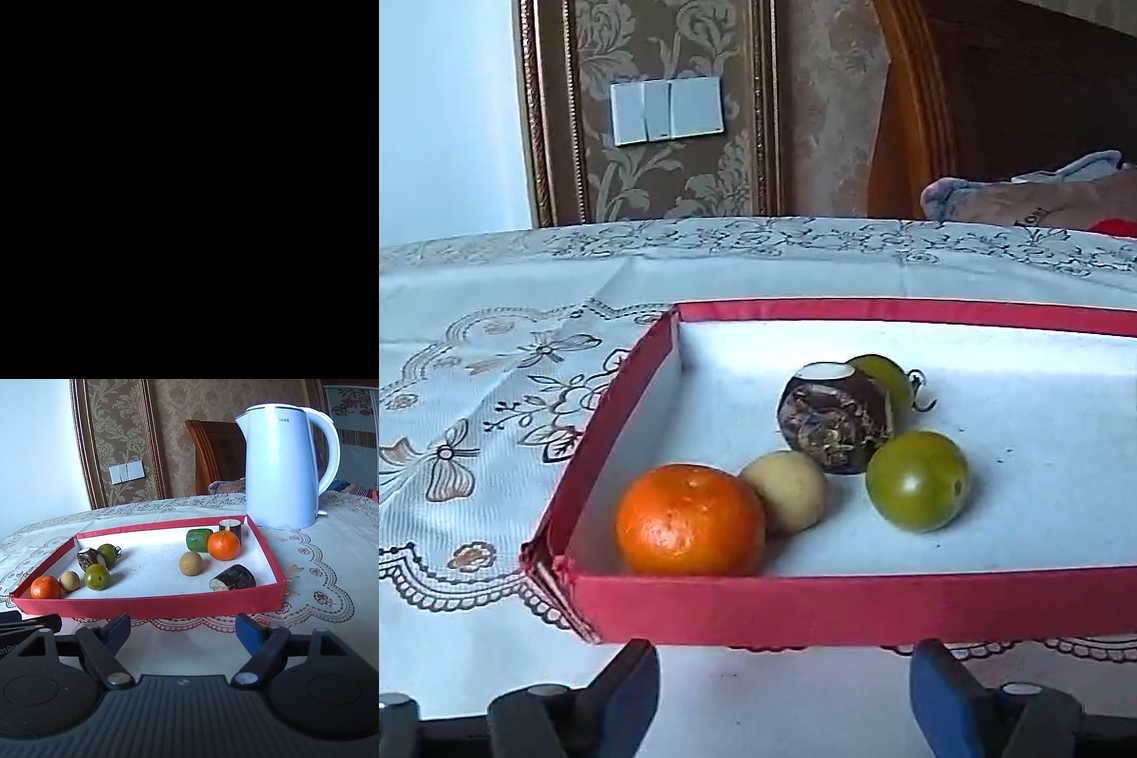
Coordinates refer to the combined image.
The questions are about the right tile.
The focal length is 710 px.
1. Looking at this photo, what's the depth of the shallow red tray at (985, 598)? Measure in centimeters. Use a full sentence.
The distance between the lens and the shallow red tray at (985, 598) is 17.8 centimeters.
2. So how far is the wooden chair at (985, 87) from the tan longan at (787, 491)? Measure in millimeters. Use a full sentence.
The real-world distance between the wooden chair at (985, 87) and the tan longan at (787, 491) is approximately 1304 millimeters.
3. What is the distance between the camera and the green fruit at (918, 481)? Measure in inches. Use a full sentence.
The z-distance from the camera to the green fruit at (918, 481) is 8.9 inches.
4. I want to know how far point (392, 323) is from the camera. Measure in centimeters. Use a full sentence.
From the viewpoint of this photo, point (392, 323) is 47.4 centimeters away.
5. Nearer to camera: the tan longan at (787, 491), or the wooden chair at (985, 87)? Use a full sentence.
Comparing the tan longan at (787, 491) and the wooden chair at (985, 87), the smaller distance from the camera belongs to the tan longan.
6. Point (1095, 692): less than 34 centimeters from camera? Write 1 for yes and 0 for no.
1
